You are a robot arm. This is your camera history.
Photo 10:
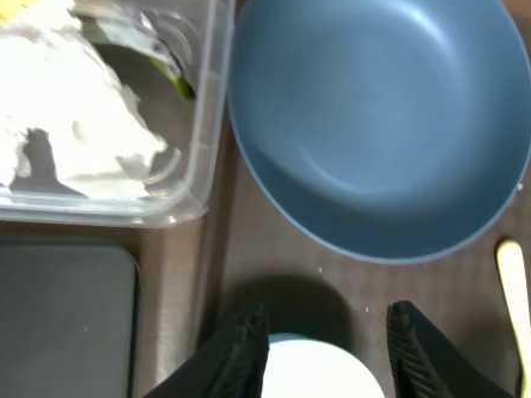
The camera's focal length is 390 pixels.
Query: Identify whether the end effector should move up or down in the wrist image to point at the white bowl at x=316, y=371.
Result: The gripper, to aim squarely at the white bowl at x=316, y=371, must move in the image down.
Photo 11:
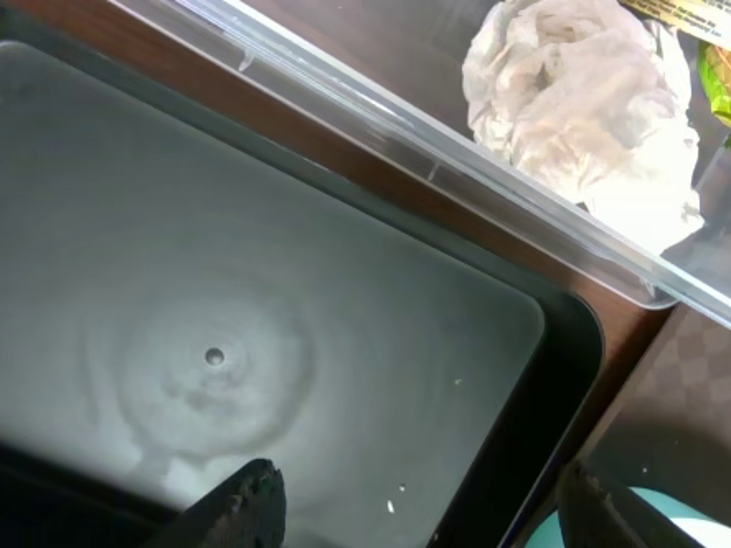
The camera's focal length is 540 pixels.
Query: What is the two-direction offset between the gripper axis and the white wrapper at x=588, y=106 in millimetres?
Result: To face the white wrapper at x=588, y=106 head-on, the hand should translate 54 millimetres to the right and 52 millimetres up.
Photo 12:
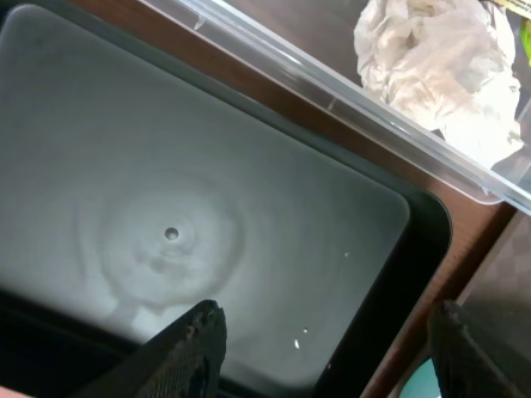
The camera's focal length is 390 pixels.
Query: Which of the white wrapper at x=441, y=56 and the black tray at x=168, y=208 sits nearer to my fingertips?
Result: In the comparison of the white wrapper at x=441, y=56 and the black tray at x=168, y=208, the gripper's nearest is the white wrapper.
